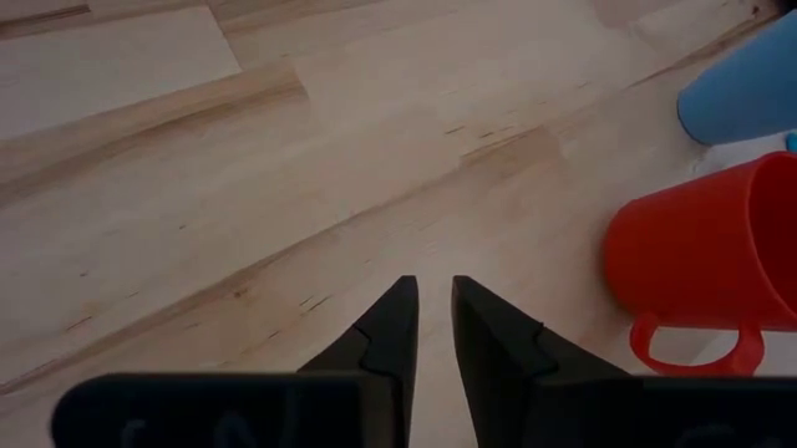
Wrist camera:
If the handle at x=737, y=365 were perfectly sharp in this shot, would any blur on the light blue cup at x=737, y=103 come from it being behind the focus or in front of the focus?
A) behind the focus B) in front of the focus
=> A)
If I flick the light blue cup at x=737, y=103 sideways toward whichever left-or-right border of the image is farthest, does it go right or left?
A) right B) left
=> B)
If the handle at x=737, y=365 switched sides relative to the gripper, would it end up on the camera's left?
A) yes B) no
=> A)
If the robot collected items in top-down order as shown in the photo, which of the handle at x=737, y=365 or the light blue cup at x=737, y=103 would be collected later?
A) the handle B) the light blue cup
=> A)
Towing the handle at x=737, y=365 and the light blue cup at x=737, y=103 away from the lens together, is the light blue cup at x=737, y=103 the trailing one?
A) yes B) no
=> B)
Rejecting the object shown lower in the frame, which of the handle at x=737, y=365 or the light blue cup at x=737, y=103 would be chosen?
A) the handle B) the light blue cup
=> B)
